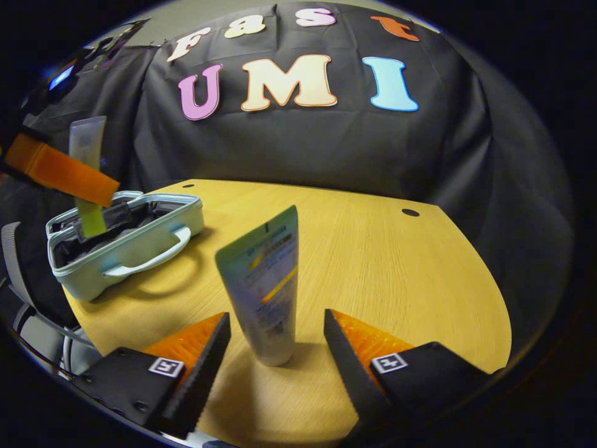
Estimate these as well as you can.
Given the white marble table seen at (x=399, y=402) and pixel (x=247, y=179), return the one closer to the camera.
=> This image doesn't seem to have a white marble table in it.
Find the distance between the table seen at (x=375, y=261) and the camera.
=> Roughly 13in.
